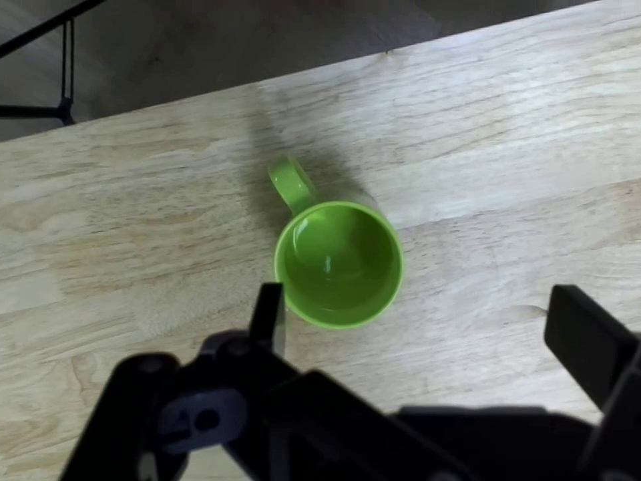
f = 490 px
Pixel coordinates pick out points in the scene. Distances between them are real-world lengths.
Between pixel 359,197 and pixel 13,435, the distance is 39 cm.
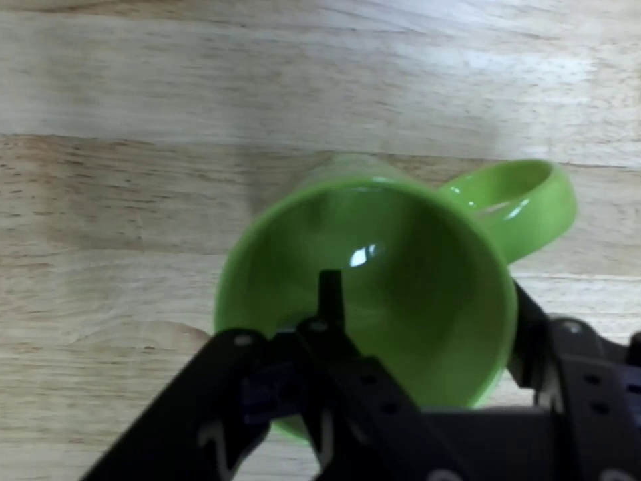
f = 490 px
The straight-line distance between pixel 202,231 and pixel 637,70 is 20 cm.
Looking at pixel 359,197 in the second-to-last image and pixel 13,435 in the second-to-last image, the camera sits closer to pixel 359,197 in the second-to-last image.
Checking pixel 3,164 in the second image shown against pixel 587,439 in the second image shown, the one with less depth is pixel 587,439 in the second image shown.
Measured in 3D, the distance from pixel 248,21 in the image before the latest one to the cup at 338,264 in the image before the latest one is 80 cm.
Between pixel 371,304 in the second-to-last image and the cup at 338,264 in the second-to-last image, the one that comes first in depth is pixel 371,304 in the second-to-last image.
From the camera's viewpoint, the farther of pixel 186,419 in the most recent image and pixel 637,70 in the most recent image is pixel 637,70 in the most recent image.
